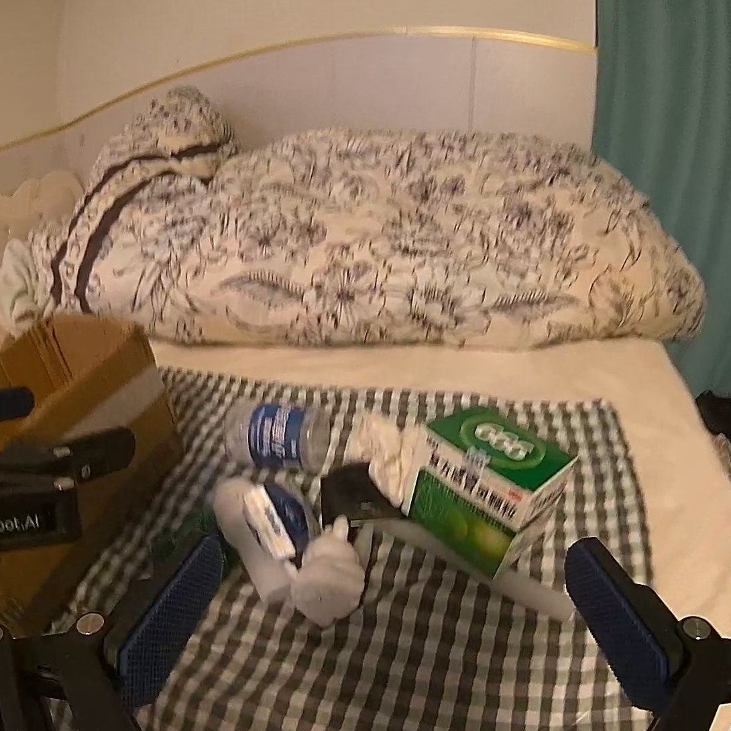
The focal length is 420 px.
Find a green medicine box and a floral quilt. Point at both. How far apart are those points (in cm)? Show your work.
Green medicine box: pixel (487, 480), depth ≈ 24.6 cm
Floral quilt: pixel (337, 235), depth ≈ 52.0 cm
Gap across the image ≈ 31.5 cm
Depth gap = 52.0 - 24.6 = 27.4 cm
Straight-line distance = √(gap across the image² + depth gap²) = √(31.5² + 27.4²) = 41.7 cm
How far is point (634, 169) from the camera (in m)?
0.886
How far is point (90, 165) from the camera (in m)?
1.172
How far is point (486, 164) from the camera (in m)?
0.597
